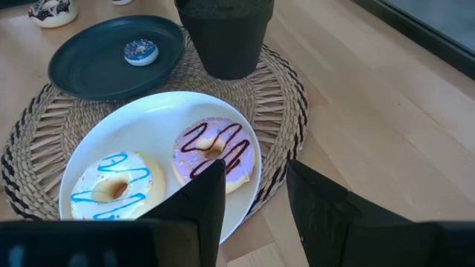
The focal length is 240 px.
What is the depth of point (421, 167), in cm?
25.2
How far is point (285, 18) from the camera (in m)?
0.438
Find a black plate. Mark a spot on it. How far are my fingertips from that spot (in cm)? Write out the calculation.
Where the fingertips would meet: at (260, 173), depth ≈ 10.9 cm
Black plate: at (91, 73), depth ≈ 35.3 cm
Forward = object depth - fingertip depth = 35.3 - 10.9 = 24.4 cm
Right of the fingertips ≈ -22.4 cm
Down from the fingertips ≈ -10.5 cm
Straight-line distance = √(forward² + right² + down²) = √(24.4² + (-22.4)² + (-10.5)²) = 34.7 cm
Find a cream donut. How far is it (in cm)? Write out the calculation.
Location: (119, 188)
Edges: (74, 187), (165, 184)
Apparent size = √((165 - 74)² + (187 - 184)²) = 91 px
Actual size ≈ 8.0 cm
Depth = focal length · actual size / apparent size = 240 · 8.0 / 91 = 21.1 cm
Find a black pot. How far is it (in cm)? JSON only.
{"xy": [226, 37], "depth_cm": 27.7}
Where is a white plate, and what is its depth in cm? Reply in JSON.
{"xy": [142, 127], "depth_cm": 29.2}
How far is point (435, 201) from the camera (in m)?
0.230
